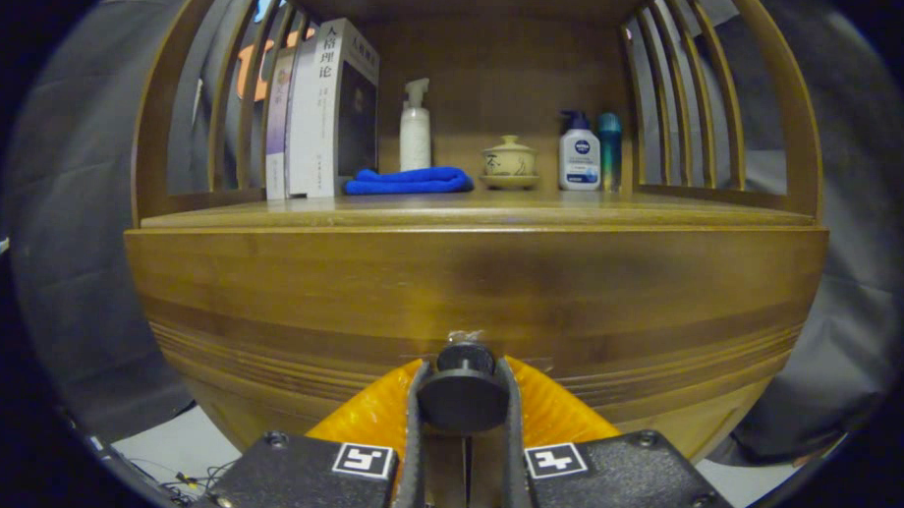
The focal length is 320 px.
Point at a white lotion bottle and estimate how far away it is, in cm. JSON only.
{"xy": [579, 152], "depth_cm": 43.0}
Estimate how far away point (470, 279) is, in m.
0.13
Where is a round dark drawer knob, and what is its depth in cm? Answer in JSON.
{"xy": [462, 395], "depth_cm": 9.8}
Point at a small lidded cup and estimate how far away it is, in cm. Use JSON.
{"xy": [509, 162], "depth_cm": 39.8}
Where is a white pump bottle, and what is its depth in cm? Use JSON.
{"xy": [415, 127], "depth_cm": 42.1}
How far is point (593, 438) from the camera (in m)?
0.07
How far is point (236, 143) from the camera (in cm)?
27.5
